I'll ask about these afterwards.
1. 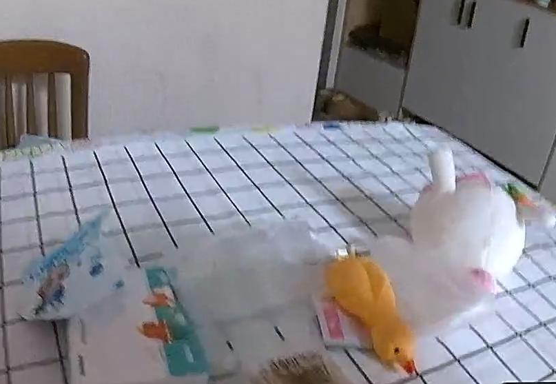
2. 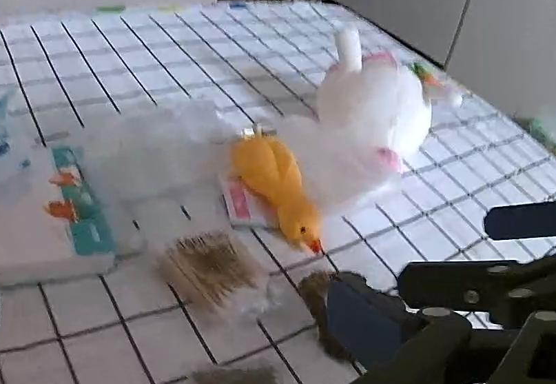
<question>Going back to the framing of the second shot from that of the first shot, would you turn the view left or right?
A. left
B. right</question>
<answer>B</answer>
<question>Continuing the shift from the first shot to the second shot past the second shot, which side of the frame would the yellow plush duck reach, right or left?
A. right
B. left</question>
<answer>B</answer>
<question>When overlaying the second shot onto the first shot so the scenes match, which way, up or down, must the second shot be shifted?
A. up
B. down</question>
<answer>B</answer>
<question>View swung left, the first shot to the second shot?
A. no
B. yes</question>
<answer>A</answer>
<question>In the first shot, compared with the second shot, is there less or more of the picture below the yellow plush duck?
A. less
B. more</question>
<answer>A</answer>
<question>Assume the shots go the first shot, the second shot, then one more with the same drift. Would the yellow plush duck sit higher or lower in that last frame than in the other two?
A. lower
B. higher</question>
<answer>B</answer>
